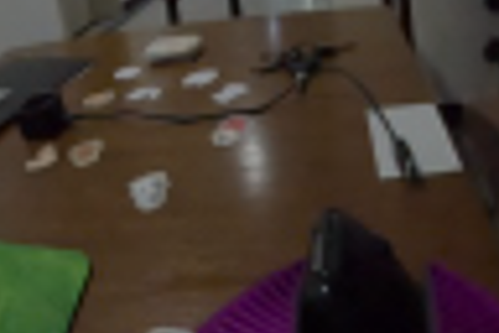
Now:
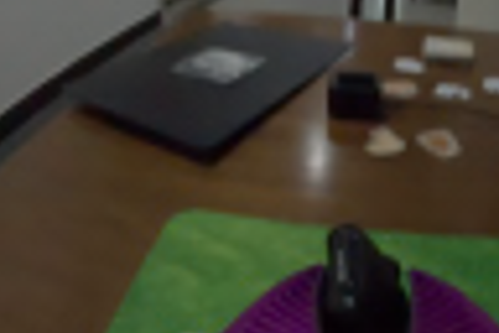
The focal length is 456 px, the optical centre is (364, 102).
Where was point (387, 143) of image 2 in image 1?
[44, 158]
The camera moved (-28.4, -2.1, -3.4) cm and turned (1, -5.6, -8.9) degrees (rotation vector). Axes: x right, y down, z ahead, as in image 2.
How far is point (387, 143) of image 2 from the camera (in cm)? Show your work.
In image 1: (44, 158)
Lens distortion: too large to triangulate
Depth ~ 40.1 cm
